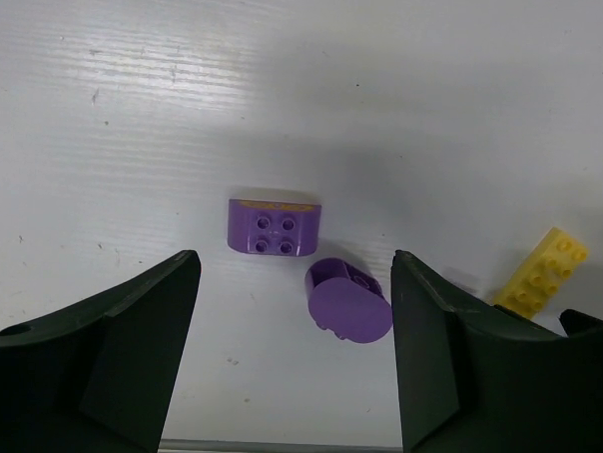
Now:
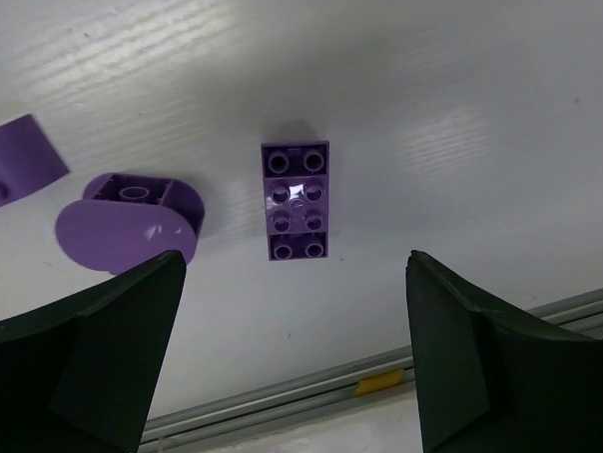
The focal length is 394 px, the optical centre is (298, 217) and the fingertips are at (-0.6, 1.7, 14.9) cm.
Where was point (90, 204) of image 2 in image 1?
[349, 283]
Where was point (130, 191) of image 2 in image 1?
[357, 279]
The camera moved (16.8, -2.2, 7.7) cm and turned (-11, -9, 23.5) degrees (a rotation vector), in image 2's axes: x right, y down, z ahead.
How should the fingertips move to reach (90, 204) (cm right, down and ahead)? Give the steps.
Match in image 1: (349, 283)
Lens distortion: small
Corrected for the turn = (349, 283) rotated by (11, 9, -23.5) degrees = (419, 170)
Disparity in x = 419 - 90 = 329 px
Pixels from centre = 419 - 298 = 121 px
Depth = (focal length · move right - pixels from centre · move ahead) / disparity = (394 · 16.8 - 121 · 7.7) / 329 = (6619.2 - 931.7) / 329 = 5687.5 / 329 = 17.3 cm
Right of the camera = (x - centre x) · depth / focal length = (90 - 298) · 17.3 / 394 = -9.1 cm
Down from the camera = (y - centre y) · depth / focal length = (204 - 217) · 17.3 / 394 = -0.6 cm
Offset = (right, down, depth) - fingertips = (-9.1, -0.6, 17.3) - (-0.6, 1.7, 14.9) = (-8.5, -2.3, 2.4) cm
If I closed now, would that point be between the fingertips? no
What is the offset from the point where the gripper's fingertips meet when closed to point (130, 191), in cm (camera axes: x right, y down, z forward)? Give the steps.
Match in image 1: (357, 279)
Lens distortion: small
Corrected for the turn = (357, 279) rotated by (11, 9, -23.5) degrees = (426, 163)
Disparity in x = 426 - 130 = 296 px
Pixels from centre = 426 - 298 = 128 px
Depth = (focal length · move right - pixels from centre · move ahead) / disparity = (394 · 16.8 - 128 · 7.7) / 296 = (6619.2 - 985.6) / 296 = 5633.6 / 296 = 19.0 cm
Right of the camera = (x - centre x) · depth / focal length = (130 - 298) · 19.0 / 394 = -8.1 cm
Down from the camera = (y - centre y) · depth / focal length = (191 - 217) · 19.0 / 394 = -1.3 cm
Offset = (right, down, depth) - fingertips = (-8.1, -1.3, 19.0) - (-0.6, 1.7, 14.9) = (-7.5, -3.0, 4.1) cm
If I closed now, would that point be between the fingertips? no
